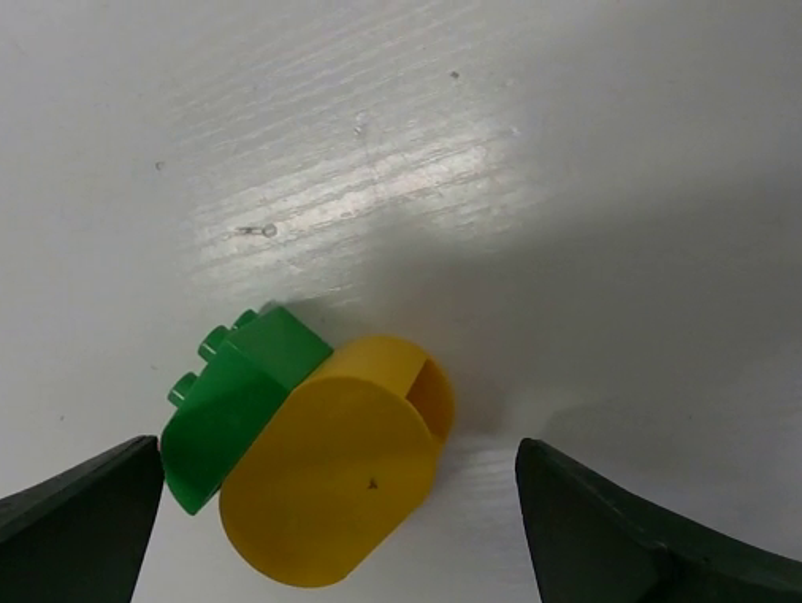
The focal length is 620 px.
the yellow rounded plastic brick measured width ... 37 millimeters
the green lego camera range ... 140 millimeters
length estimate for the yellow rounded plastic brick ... 69 millimeters
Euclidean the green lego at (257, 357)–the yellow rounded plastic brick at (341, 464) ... 30 millimeters
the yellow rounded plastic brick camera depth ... 140 millimeters
